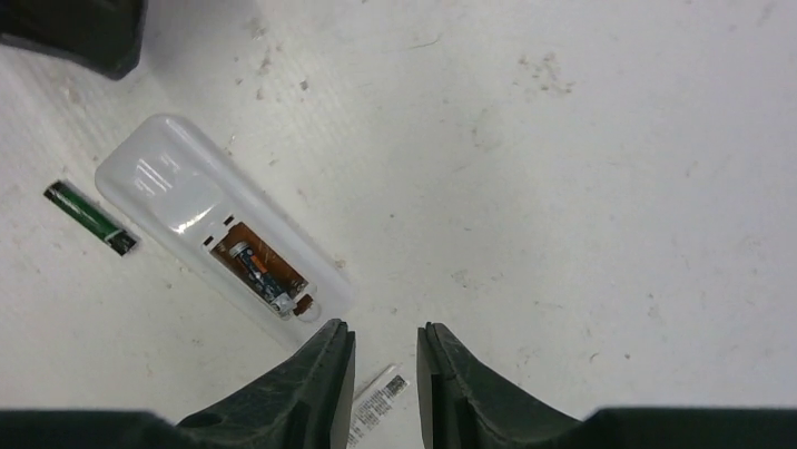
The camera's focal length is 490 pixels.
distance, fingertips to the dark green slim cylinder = 17.0 cm
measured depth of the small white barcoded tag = 29.1 cm
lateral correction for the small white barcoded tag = 1.0 cm left
